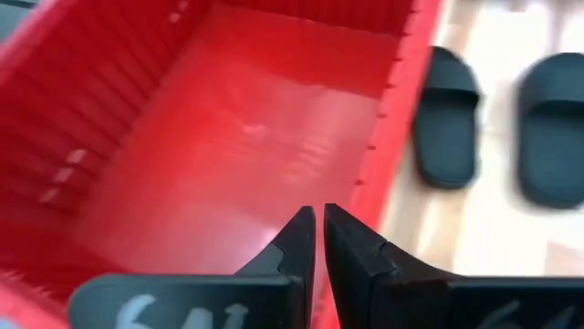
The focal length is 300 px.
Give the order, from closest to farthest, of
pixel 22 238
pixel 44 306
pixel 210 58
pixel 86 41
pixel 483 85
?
pixel 44 306 → pixel 22 238 → pixel 86 41 → pixel 483 85 → pixel 210 58

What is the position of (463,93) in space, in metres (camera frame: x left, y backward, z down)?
(-0.232, -0.402, -0.101)

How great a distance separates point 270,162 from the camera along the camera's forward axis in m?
0.461

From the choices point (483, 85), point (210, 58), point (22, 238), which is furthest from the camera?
point (210, 58)

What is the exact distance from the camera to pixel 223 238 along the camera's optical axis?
421mm

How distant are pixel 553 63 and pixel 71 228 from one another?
741mm

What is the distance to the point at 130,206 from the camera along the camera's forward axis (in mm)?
452

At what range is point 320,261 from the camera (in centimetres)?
37.8

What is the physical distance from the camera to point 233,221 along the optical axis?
43.0cm

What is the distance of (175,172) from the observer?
0.470m

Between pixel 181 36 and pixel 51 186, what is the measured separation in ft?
1.089

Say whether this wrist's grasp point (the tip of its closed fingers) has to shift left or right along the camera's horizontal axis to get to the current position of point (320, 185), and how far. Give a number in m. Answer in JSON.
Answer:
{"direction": "right", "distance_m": 0.029}

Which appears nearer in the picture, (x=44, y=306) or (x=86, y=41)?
(x=44, y=306)

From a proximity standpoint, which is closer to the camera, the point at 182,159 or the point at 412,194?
the point at 412,194

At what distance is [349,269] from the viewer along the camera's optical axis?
75 mm

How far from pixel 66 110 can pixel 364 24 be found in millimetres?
486

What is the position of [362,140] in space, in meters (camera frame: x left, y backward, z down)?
(-0.105, -0.452, -0.042)

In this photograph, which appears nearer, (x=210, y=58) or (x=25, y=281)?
(x=25, y=281)

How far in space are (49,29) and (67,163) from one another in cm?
17.6

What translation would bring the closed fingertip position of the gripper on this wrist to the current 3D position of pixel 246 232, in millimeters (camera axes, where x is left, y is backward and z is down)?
(77, -312, 73)

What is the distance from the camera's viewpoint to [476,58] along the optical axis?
484 millimetres

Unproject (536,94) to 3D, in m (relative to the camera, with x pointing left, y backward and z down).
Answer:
(-0.321, -0.387, -0.097)

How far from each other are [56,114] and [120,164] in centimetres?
11.9

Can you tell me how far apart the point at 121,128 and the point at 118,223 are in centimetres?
15.7

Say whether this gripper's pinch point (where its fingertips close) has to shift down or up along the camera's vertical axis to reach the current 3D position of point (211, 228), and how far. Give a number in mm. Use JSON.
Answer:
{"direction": "down", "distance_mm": 69}

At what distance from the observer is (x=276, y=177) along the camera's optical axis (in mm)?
449

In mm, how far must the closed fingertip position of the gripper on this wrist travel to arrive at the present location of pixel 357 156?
345
